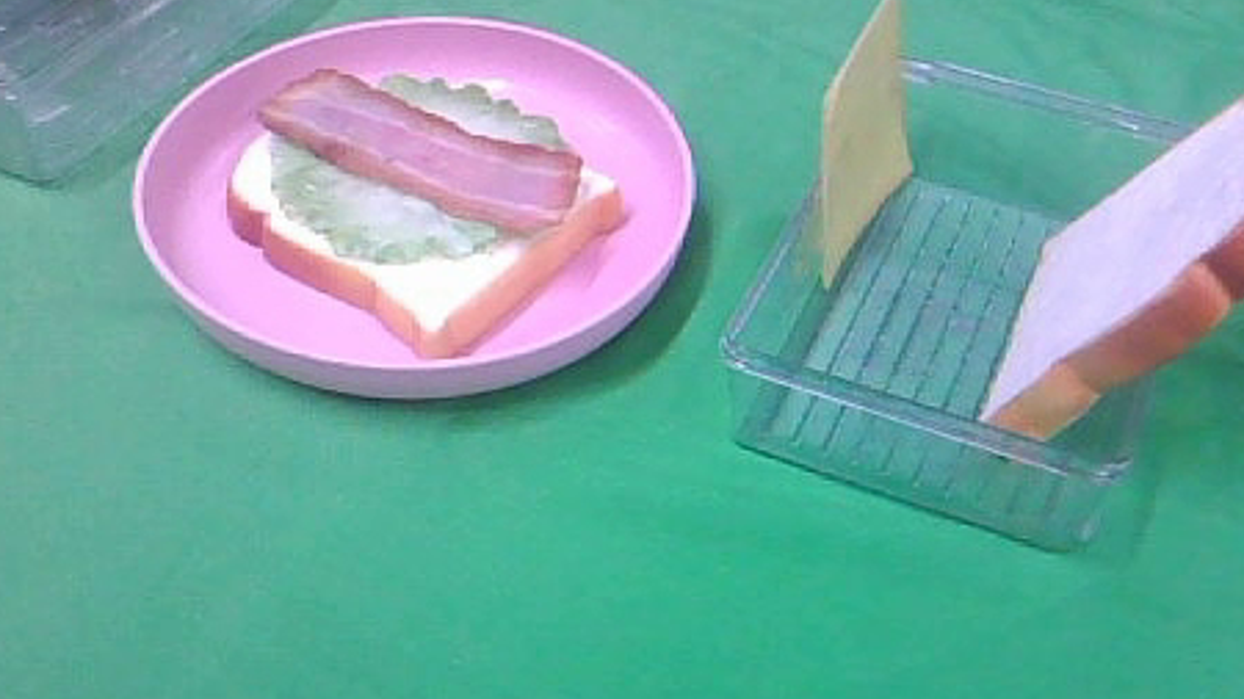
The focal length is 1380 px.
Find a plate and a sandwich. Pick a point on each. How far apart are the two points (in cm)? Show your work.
Plate: at (272, 319), depth ≈ 49.7 cm
Sandwich: at (421, 200), depth ≈ 50.7 cm
Difference in the image plane ≈ 6.9 cm
Depth difference = 50.7 - 49.7 = 1.0 cm
Distance = √(difference in the image plane² + depth difference²) = √(6.9² + 1.0²) = 7.0 cm
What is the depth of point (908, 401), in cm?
43.4
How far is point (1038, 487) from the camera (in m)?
0.439
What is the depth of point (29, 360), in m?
0.485
